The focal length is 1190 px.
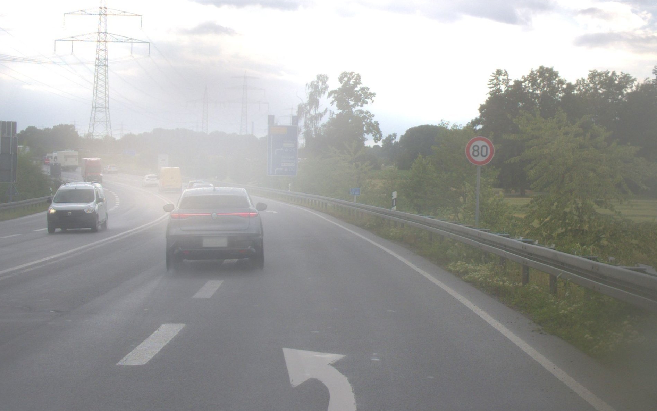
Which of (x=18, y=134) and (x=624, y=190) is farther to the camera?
(x=18, y=134)

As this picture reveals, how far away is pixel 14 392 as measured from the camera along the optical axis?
8688 mm

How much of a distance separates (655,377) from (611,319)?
253cm

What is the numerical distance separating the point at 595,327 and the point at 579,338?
512 millimetres

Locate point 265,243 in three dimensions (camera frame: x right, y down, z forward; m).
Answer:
(-1.07, 0.64, 20.22)

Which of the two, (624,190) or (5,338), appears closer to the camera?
(5,338)

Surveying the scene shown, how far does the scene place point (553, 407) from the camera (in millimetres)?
8129

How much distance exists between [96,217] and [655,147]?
68.2 ft

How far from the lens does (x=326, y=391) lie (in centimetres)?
880

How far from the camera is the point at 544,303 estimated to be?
1470cm

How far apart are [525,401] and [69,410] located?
3.14 meters

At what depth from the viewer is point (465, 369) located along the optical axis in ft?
32.5

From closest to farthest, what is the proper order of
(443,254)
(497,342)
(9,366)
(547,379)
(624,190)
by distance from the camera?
(547,379)
(9,366)
(497,342)
(443,254)
(624,190)

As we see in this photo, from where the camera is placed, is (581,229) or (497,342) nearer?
(497,342)

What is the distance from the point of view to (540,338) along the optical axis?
1159 centimetres

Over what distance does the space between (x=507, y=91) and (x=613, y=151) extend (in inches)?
873

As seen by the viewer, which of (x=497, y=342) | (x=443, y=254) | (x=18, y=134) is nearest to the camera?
(x=497, y=342)

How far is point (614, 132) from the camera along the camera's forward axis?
152ft

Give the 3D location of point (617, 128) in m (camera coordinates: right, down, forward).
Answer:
(11.39, -3.01, 46.95)

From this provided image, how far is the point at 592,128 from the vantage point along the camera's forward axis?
44.2 metres

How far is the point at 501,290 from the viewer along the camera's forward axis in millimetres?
16963

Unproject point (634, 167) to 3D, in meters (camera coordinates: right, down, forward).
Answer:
(11.42, -1.40, 44.43)

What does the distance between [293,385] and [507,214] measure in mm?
43654
